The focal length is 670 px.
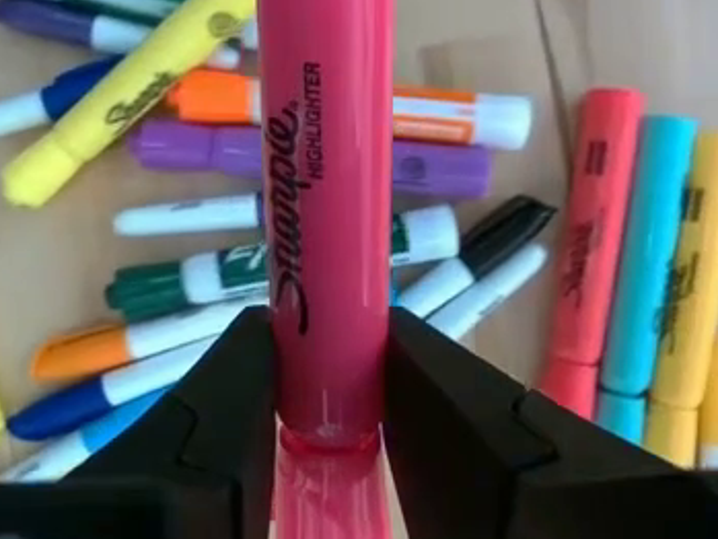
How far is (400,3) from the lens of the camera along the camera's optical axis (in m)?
0.234

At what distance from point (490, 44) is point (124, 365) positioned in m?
0.172

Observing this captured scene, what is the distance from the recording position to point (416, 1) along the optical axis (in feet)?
0.770

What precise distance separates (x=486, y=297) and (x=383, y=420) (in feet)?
0.471

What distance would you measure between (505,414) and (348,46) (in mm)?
46

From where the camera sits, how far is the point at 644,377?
24.0cm

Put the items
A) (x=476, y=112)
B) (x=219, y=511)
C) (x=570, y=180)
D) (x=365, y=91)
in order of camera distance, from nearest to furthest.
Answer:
1. (x=219, y=511)
2. (x=365, y=91)
3. (x=476, y=112)
4. (x=570, y=180)

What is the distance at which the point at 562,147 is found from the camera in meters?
0.244

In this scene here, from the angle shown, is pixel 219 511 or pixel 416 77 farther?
pixel 416 77

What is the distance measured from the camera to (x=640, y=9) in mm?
242

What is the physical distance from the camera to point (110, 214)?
0.758ft

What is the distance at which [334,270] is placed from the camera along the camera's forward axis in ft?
0.289

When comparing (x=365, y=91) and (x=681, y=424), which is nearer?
(x=365, y=91)

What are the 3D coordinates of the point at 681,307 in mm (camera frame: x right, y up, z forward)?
(107, -12, 240)

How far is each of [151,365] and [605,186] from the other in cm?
16.5

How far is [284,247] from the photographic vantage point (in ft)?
0.293

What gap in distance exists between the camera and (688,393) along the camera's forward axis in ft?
0.793

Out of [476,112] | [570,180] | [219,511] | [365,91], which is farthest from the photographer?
[570,180]

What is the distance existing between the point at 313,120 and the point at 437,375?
3.4 cm

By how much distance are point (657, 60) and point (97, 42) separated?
0.641 ft

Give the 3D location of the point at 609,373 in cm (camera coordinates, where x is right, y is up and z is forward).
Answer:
(8.4, -3.5, 24.1)

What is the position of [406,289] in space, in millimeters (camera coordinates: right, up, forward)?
(16, -6, 237)

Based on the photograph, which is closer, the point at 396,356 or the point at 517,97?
the point at 396,356
